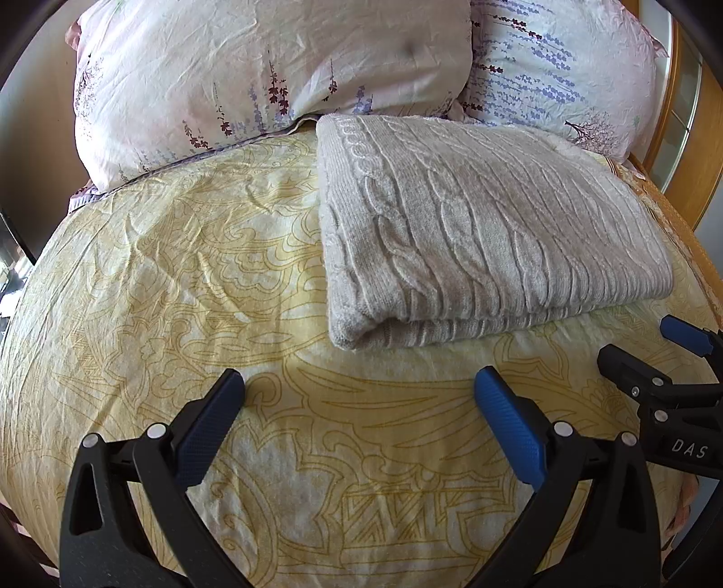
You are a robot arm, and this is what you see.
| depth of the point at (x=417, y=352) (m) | 0.12 |
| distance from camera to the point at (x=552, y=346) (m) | 0.12 |
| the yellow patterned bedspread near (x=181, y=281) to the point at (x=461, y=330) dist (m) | 0.16 |
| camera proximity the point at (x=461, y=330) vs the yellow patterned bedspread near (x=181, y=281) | point at (x=461, y=330) |
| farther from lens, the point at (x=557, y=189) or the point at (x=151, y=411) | point at (x=557, y=189) |
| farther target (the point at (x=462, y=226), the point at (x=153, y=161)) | point at (x=153, y=161) |
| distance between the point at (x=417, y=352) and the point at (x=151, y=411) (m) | 0.13 |
